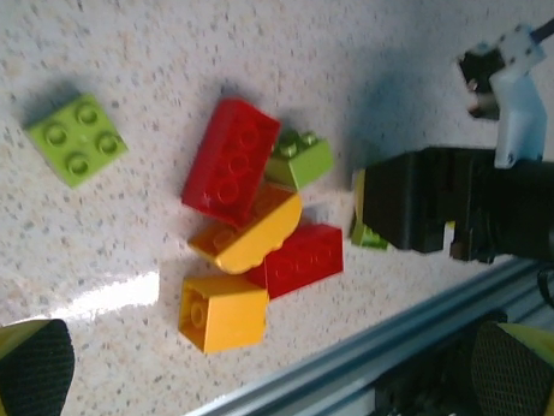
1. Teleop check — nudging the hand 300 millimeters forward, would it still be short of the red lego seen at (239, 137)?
No.
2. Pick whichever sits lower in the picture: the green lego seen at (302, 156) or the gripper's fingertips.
The gripper's fingertips.
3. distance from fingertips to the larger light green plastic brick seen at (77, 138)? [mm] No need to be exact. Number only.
150
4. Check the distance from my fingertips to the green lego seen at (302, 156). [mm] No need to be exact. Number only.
182
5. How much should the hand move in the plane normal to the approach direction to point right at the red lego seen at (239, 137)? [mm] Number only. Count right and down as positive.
[-18, 25]
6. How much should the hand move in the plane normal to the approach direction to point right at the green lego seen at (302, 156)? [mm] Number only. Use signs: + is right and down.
[16, 41]
